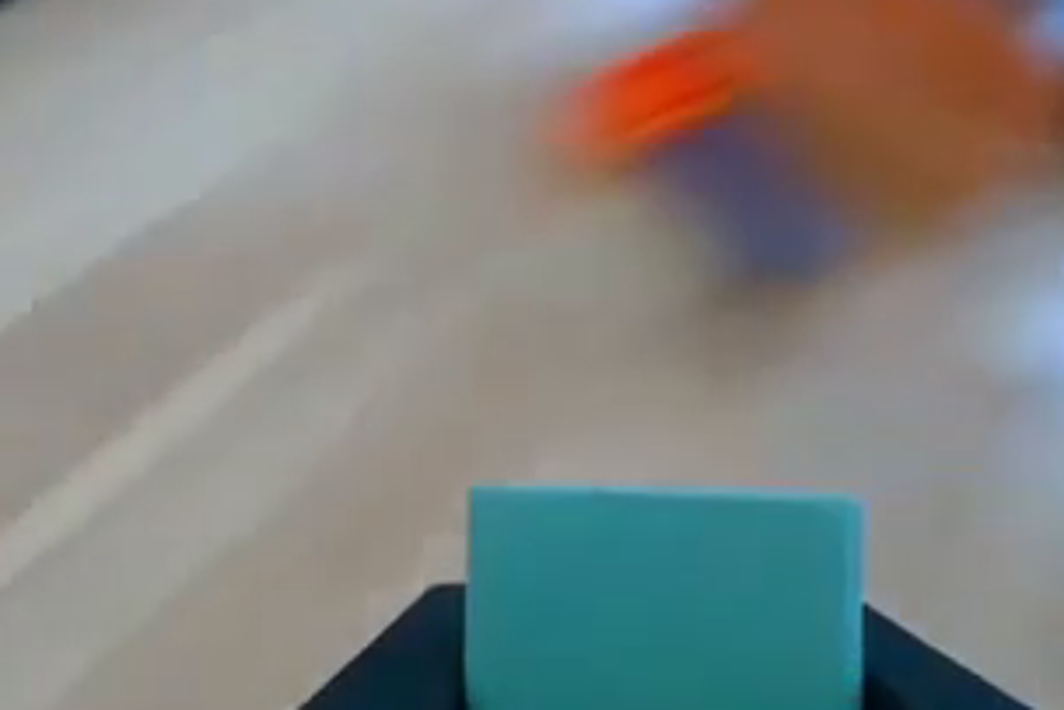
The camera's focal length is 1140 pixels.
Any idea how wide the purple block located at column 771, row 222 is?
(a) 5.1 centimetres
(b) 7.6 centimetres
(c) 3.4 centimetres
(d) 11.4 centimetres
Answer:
b
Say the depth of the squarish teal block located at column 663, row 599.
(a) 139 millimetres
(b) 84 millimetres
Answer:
b
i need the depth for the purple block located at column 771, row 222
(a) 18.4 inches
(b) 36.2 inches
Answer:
a
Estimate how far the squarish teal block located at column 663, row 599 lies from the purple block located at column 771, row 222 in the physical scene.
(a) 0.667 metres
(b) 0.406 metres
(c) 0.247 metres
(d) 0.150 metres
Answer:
b
